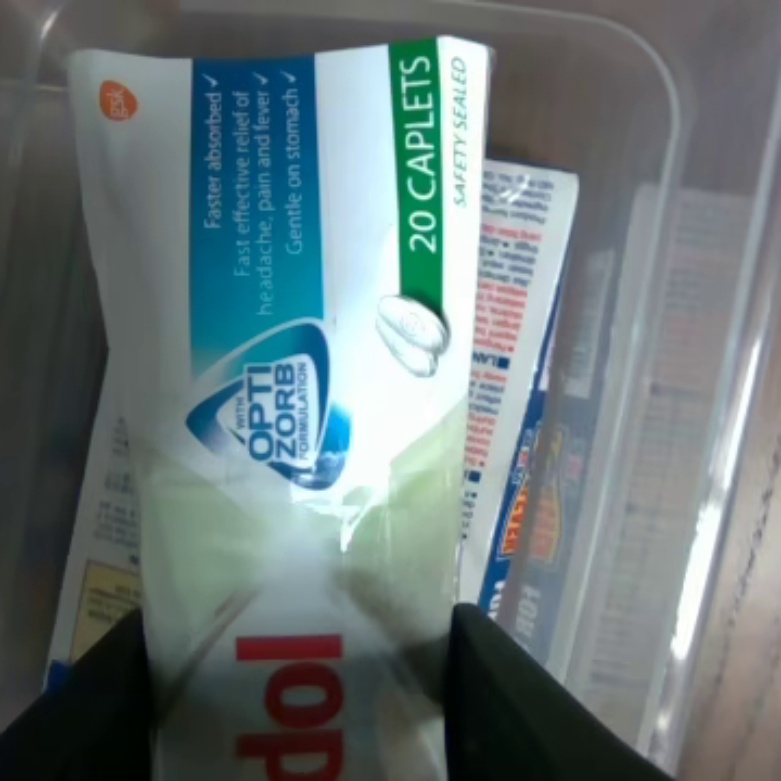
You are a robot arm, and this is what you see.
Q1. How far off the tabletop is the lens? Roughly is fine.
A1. The camera is 198mm above the tabletop.

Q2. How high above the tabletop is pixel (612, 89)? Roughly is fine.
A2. Pixel (612, 89) is 0mm above the tabletop.

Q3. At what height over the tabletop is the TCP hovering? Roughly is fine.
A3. To bring its tips level with the tabletop, the hand must descend 105mm.

